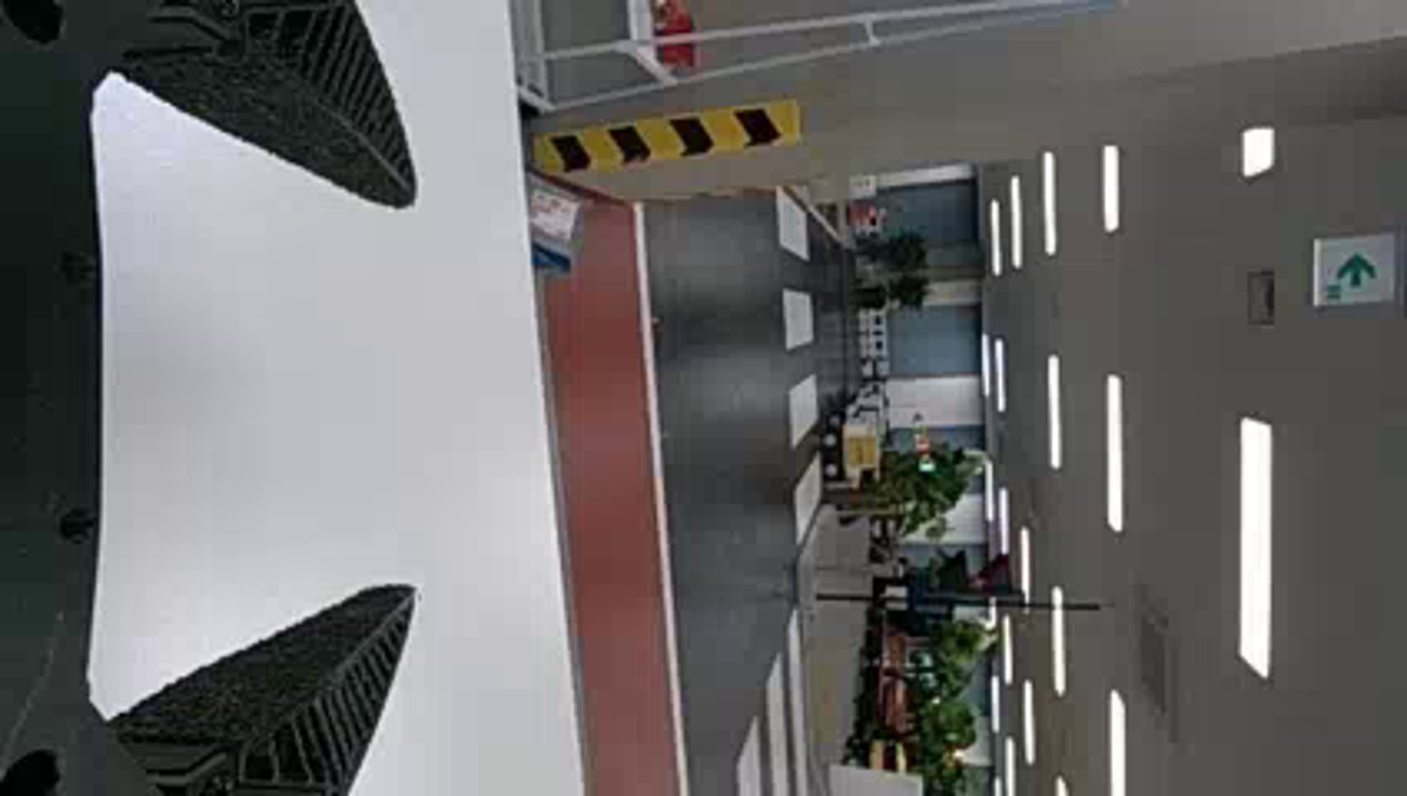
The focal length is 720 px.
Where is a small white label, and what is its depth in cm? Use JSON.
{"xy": [1355, 260], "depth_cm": 240.1}
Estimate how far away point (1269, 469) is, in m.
3.38
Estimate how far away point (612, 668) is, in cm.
290.6
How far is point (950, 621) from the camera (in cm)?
1209.6
